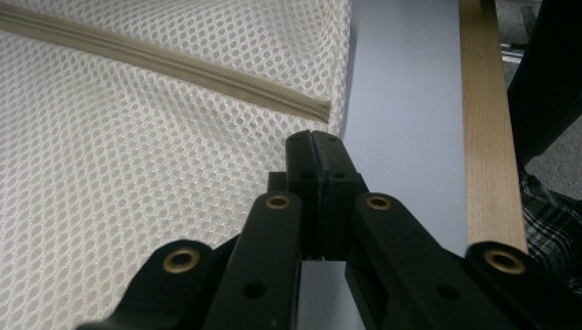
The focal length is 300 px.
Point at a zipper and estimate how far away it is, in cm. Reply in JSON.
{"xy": [26, 24], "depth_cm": 14.5}
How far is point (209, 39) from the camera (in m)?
0.14
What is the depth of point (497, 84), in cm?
16.3
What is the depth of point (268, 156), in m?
0.11
